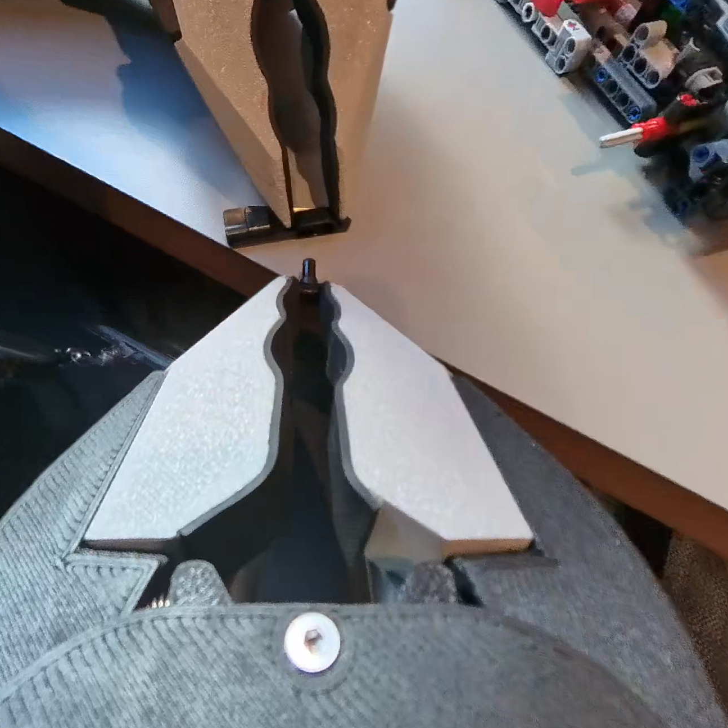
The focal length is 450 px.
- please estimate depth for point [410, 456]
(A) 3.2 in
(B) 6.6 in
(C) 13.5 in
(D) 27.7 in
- (A) 3.2 in
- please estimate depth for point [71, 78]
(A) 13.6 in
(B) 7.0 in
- (B) 7.0 in
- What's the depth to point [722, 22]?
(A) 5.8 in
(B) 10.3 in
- (A) 5.8 in
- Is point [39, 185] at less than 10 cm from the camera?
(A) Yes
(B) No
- (B) No
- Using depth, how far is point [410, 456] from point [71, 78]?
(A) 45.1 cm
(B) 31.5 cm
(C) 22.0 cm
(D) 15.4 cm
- (C) 22.0 cm
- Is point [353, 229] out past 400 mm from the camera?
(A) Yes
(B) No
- (B) No
